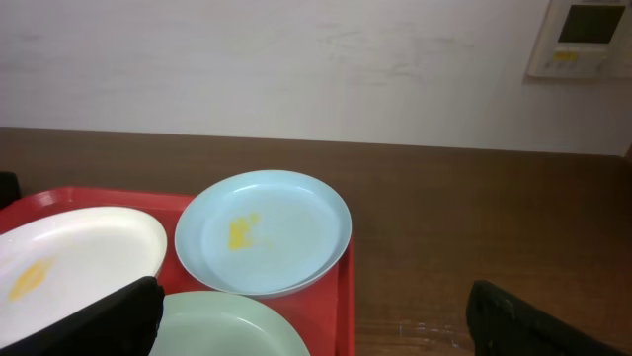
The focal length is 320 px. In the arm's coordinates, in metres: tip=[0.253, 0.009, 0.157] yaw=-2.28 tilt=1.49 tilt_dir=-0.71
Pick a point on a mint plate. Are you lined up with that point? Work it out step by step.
Mint plate: pixel (232, 326)
Spot straight below the gripper: below the image
Error right in the image: about -0.063 m
Error up in the image: about 0.101 m
Image right, in the arm's axes = (cos(yaw), sin(yaw)) = (cos(-2.28), sin(-2.28)) = (-0.651, -0.759)
Image up, in the arm's axes = (-sin(yaw), cos(yaw)) = (0.759, -0.651)
Move = error right * image right + error up * image up = -0.063 * (-0.651, -0.759) + 0.101 * (0.759, -0.651) = (0.118, -0.018) m
Goal = tip + move = (0.253, 0.009) + (0.118, -0.018) = (0.371, -0.009) m
Length of the move = sqrt(0.118^2 + (-0.018)^2) = 0.119 m
Lined up (within 0.02 m)? 0.119 >= 0.02, so no
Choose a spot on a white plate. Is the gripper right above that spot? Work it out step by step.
White plate: pixel (73, 267)
Spot straight below the gripper: below the image
Error right in the image: about -0.235 m
Error up in the image: about 0.163 m
Image right, in the arm's axes = (cos(yaw), sin(yaw)) = (cos(-2.28), sin(-2.28)) = (-0.651, -0.759)
Image up, in the arm's axes = (-sin(yaw), cos(yaw)) = (0.759, -0.651)
Move = error right * image right + error up * image up = -0.235 * (-0.651, -0.759) + 0.163 * (0.759, -0.651) = (0.277, 0.072) m
Goal = tip + move = (0.253, 0.009) + (0.277, 0.072) = (0.530, 0.081) m
Length of the move = sqrt(0.277^2 + 0.072^2) = 0.286 m
Lined up (within 0.02 m)? 0.286 >= 0.02, so no
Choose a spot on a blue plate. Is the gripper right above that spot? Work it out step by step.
Blue plate: pixel (263, 230)
Spot straight below the gripper: below the image
Error right in the image: about -0.053 m
Error up in the image: about 0.219 m
Image right, in the arm's axes = (cos(yaw), sin(yaw)) = (cos(-2.28), sin(-2.28)) = (-0.651, -0.759)
Image up, in the arm's axes = (-sin(yaw), cos(yaw)) = (0.759, -0.651)
Move = error right * image right + error up * image up = -0.053 * (-0.651, -0.759) + 0.219 * (0.759, -0.651) = (0.201, -0.102) m
Goal = tip + move = (0.253, 0.009) + (0.201, -0.102) = (0.454, -0.093) m
Length of the move = sqrt(0.201^2 + (-0.102)^2) = 0.225 m
Lined up (within 0.02 m)? 0.225 >= 0.02, so no
